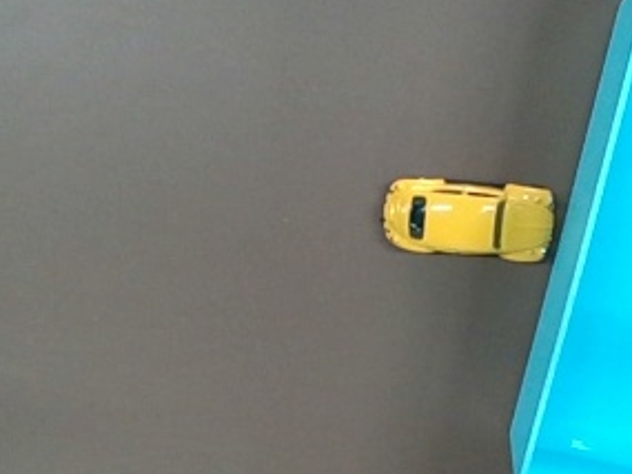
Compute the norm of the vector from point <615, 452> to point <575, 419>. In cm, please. 4 centimetres
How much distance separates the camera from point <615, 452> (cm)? 56 centimetres
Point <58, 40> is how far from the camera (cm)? 56 centimetres
